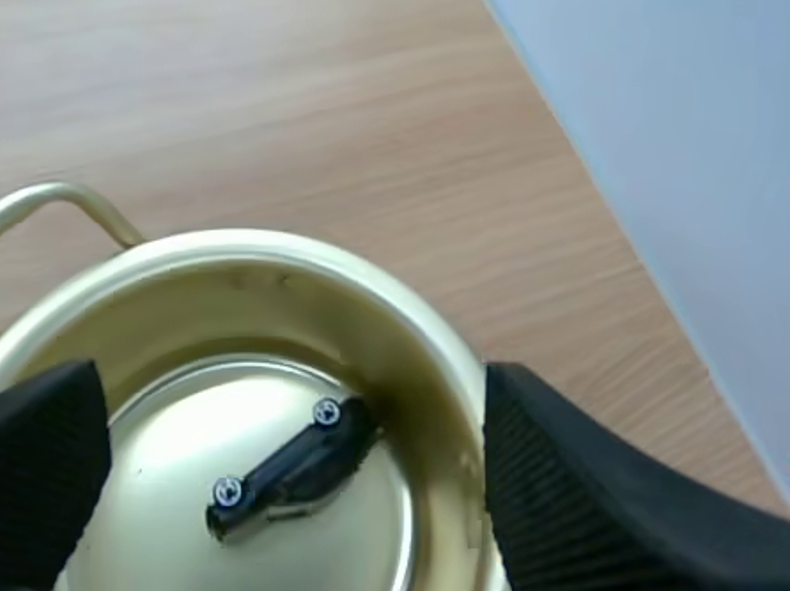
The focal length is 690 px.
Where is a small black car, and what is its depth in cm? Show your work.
Position in the image: (284, 473)
Edge pixels: (212, 535), (370, 412)
Span in pixels = sqrt((370 - 212)**2 + (535 - 412)**2) = 200 px
Actual span ~ 6.6 cm
Depth = focal length * actual span / span in pixels = 690 * 6.6 / 200 = 22.8 cm
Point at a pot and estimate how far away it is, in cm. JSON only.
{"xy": [335, 275], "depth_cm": 22.4}
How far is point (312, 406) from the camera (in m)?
0.253
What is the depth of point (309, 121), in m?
0.337
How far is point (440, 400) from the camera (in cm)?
21.1
